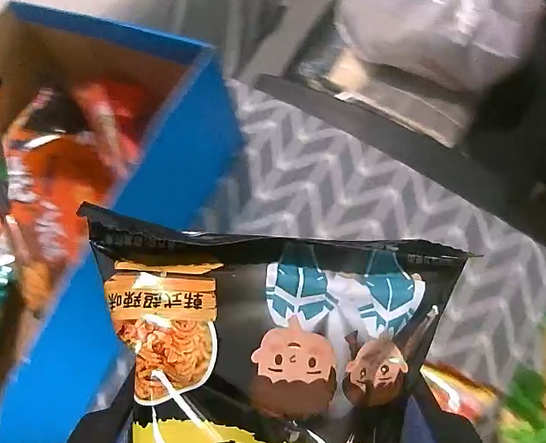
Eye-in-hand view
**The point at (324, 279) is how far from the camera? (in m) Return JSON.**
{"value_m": 0.098}

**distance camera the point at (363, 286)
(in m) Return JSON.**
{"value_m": 0.098}

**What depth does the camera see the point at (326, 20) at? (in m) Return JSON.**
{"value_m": 0.698}

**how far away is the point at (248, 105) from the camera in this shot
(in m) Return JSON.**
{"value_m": 0.369}

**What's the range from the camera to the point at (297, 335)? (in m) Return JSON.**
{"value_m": 0.095}

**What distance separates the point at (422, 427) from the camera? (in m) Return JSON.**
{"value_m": 0.088}

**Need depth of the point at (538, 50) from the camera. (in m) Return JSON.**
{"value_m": 0.625}

